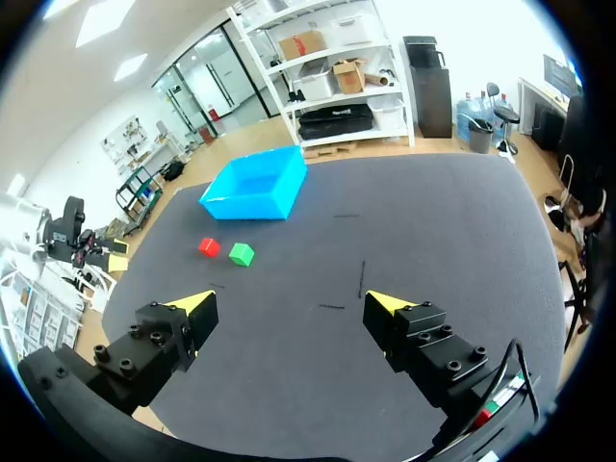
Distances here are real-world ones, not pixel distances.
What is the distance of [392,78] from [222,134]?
3.785m

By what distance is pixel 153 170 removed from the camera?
3.737 m

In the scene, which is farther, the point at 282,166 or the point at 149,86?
the point at 149,86

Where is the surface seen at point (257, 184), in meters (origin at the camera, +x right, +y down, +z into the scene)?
(-0.107, -0.108, 0.537)

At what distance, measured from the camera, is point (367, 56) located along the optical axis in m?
1.300

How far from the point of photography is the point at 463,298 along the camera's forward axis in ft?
0.605

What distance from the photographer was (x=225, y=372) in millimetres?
236

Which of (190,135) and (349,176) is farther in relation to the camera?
(190,135)

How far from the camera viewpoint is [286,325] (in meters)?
0.263

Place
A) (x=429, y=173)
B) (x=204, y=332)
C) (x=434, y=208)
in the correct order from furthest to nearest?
(x=429, y=173)
(x=434, y=208)
(x=204, y=332)

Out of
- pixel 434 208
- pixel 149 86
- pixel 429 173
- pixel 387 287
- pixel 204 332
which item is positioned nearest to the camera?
pixel 204 332

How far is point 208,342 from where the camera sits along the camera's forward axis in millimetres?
281

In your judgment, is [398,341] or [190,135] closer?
[398,341]

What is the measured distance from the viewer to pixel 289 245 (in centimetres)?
36.0

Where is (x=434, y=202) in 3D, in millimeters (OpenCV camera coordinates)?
(238, -38, 295)

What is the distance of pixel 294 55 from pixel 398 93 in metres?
0.976

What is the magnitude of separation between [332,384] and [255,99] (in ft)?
13.818

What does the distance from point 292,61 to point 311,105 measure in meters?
0.439

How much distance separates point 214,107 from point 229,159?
1983 millimetres

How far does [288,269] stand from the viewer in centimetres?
32.7

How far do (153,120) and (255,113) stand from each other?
2666 millimetres

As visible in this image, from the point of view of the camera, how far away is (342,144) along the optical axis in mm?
1836

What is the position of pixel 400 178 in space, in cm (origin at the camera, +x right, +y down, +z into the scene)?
(20.6, -9.1, 36.2)
